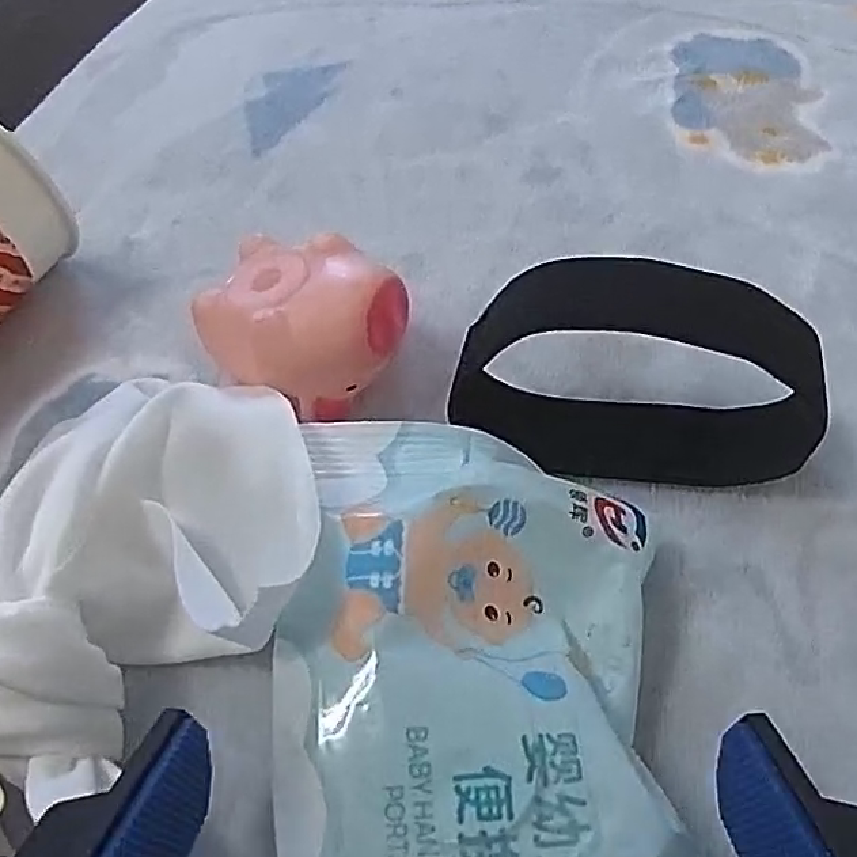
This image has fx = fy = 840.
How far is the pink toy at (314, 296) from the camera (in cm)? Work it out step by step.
True size ≈ 3.4 cm
Edge pixels: (250, 383), (353, 246)
Size in pixels = √((353 - 250)² + (383 - 246)²) = 171 px
Depth = focal length · true size / size in pixels = 840 · 3.4 / 171 = 16.7 cm
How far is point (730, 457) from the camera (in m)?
0.15
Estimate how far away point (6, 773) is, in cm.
12.0
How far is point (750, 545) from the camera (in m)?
0.15
